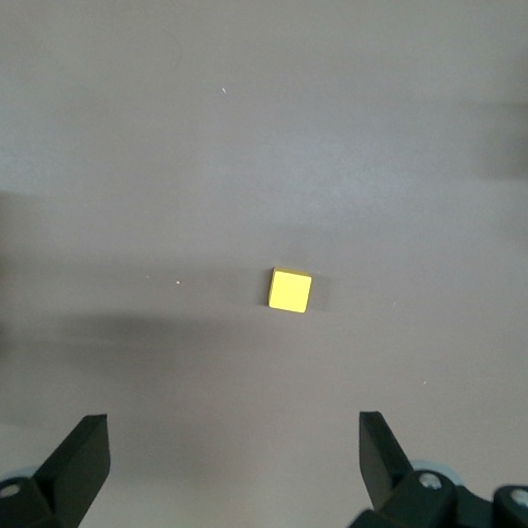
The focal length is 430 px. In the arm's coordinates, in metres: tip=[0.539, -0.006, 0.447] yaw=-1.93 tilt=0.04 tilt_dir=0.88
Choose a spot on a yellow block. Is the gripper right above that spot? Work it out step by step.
Yellow block: at (289, 288)
Going straight down, the gripper lands at: (262, 274)
Gap right in the image ~ 0.037 m
Gap up in the image ~ -0.013 m
Image right, in the arm's axes = (cos(yaw), sin(yaw)) = (cos(-1.93), sin(-1.93)) = (-0.352, -0.936)
Image up, in the arm's axes = (-sin(yaw), cos(yaw)) = (0.936, -0.352)
Move = gap right * image right + gap up * image up = 0.037 * (-0.352, -0.936) + (-0.013) * (0.936, -0.352) = (-0.025, -0.030) m
Goal = tip + move = (0.539, -0.006) + (-0.025, -0.030) = (0.514, -0.036) m
Distance to move = sqrt((-0.025)**2 + (-0.030)**2) = 0.039 m
Lined up (within 0.02 m)? 0.039 >= 0.02, so no
